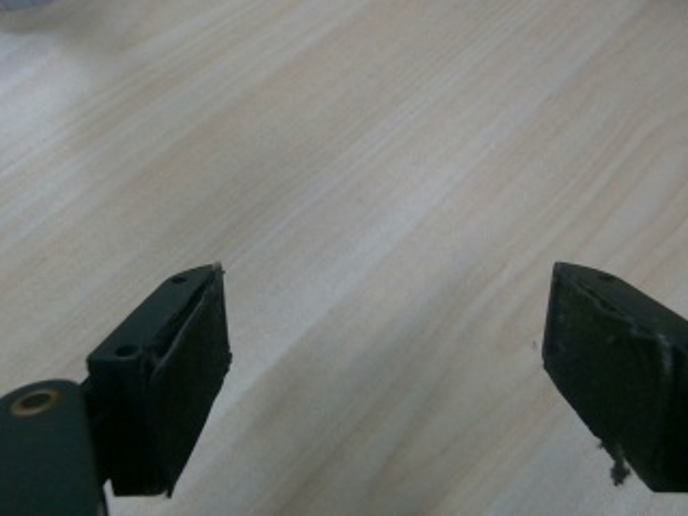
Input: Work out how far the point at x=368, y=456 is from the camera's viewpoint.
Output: about 122 mm
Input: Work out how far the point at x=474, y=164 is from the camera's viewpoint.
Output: about 157 mm
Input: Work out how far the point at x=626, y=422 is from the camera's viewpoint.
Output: about 72 mm
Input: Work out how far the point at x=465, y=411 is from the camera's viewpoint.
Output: about 126 mm
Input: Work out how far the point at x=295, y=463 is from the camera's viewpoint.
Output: about 122 mm
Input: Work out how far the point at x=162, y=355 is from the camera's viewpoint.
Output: about 72 mm
